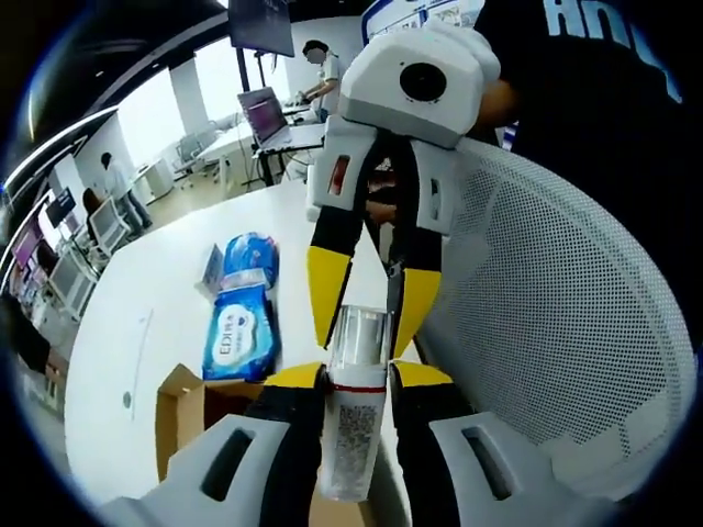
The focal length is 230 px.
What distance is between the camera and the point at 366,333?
10.5cm

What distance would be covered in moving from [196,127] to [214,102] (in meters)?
0.65

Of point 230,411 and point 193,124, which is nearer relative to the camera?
point 230,411

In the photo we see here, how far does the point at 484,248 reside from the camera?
23.7 cm

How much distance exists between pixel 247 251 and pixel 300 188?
0.36 meters

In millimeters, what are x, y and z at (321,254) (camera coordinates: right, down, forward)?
(-18, -4, 110)

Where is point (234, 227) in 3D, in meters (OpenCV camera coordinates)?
(-0.352, -0.096, 0.583)

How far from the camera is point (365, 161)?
0.12 metres

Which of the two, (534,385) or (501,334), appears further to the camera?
(501,334)

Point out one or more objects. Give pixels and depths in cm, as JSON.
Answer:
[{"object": "small white bottle", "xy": [355, 412], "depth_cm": 9.1}]

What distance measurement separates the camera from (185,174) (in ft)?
11.35

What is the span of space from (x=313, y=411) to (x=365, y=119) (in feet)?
0.47

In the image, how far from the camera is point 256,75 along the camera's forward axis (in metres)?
3.08

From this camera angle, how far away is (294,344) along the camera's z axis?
333mm

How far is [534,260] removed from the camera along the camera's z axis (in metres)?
0.18

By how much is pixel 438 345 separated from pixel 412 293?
23.6 centimetres

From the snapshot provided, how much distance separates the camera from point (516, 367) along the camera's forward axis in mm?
183

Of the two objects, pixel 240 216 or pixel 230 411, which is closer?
pixel 230 411
